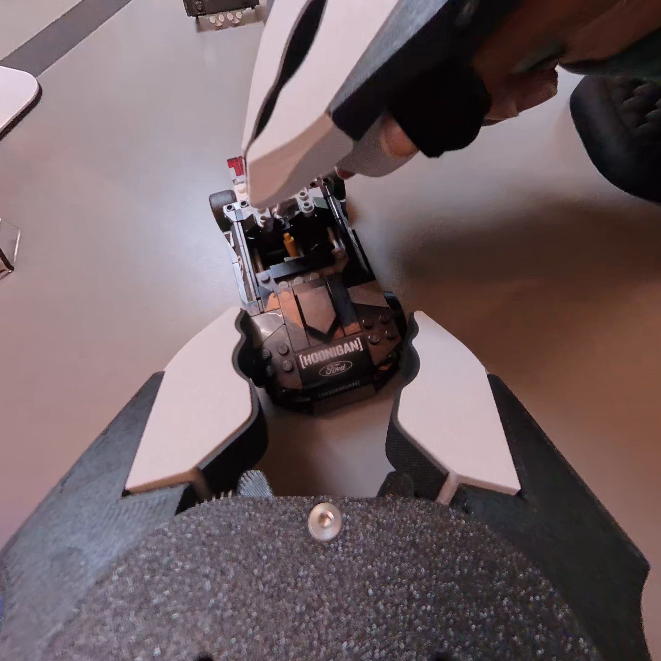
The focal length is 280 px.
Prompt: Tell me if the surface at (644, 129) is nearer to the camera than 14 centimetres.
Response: Nope

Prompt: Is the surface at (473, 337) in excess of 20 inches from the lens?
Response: Nope

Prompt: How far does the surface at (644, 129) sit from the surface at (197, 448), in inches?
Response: Roughly 11.6 inches

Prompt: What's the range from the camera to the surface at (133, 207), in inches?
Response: Roughly 7.5 inches

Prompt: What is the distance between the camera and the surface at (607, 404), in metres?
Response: Roughly 0.140 metres

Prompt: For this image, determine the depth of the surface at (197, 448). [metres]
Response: Roughly 0.064 metres

